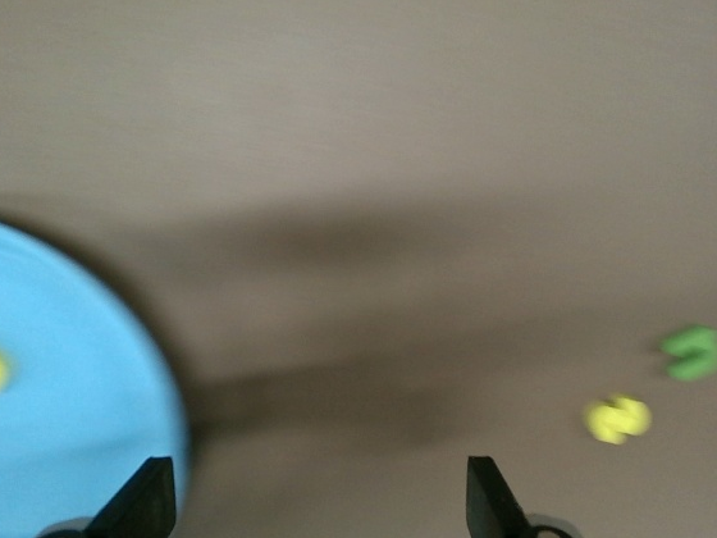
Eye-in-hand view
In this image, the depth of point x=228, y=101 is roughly 20.3 centimeters.
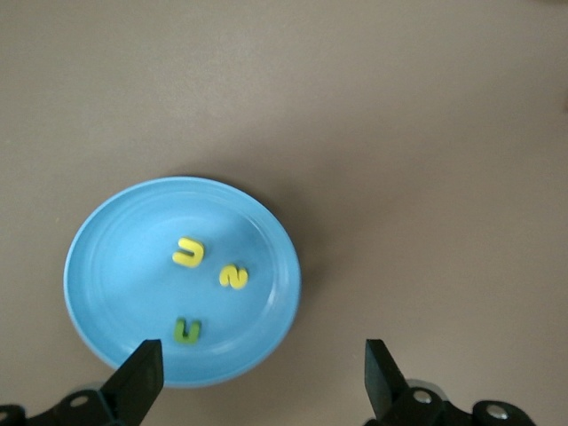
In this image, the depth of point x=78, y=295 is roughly 28.9 centimeters.
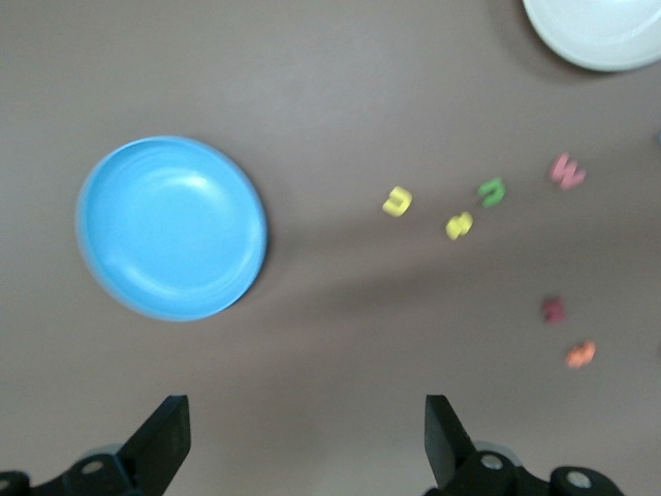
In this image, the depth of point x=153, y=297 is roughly 45.1 centimeters.
